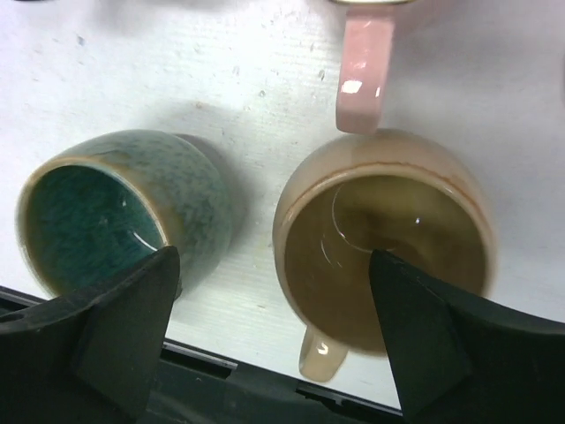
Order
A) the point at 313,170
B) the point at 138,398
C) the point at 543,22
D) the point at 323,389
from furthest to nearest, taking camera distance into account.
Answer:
the point at 323,389 > the point at 543,22 > the point at 313,170 > the point at 138,398

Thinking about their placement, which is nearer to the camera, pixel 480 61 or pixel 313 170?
pixel 313 170

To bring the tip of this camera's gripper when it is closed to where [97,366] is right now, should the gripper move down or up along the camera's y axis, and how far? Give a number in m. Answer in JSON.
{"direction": "down", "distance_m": 0.018}

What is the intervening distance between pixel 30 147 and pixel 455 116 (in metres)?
0.301

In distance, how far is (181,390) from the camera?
304mm

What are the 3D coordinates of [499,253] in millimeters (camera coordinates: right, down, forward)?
(133, 26, 209)

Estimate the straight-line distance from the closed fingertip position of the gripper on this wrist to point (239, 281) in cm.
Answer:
11.7

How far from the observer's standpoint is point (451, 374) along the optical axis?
79 millimetres

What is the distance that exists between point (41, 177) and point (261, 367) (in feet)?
0.674

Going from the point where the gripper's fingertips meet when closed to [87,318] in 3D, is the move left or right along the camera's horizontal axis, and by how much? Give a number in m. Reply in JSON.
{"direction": "left", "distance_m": 0.040}

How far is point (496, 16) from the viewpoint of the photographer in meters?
0.176

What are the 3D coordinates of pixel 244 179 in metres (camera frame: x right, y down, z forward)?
(-0.024, -0.021, 0.233)

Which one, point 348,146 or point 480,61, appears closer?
point 348,146

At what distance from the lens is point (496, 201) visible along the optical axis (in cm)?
20.1

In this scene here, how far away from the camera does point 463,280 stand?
14.8 centimetres

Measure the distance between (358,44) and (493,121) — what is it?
0.125 m

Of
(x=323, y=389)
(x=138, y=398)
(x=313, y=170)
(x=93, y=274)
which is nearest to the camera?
(x=138, y=398)

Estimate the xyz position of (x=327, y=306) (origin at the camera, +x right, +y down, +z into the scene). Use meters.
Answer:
(0.022, 0.045, 0.163)

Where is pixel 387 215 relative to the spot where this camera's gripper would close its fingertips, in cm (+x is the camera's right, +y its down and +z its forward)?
(6.7, -1.6, 5.7)

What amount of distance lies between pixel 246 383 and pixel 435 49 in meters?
0.274

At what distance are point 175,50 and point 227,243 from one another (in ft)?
0.414

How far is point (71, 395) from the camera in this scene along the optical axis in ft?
0.236

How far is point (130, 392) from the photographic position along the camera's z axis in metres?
0.099

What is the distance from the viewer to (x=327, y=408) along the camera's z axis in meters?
0.274

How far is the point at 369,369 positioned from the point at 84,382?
223 millimetres

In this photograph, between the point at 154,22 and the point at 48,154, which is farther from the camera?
the point at 48,154

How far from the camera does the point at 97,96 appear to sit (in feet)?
0.789
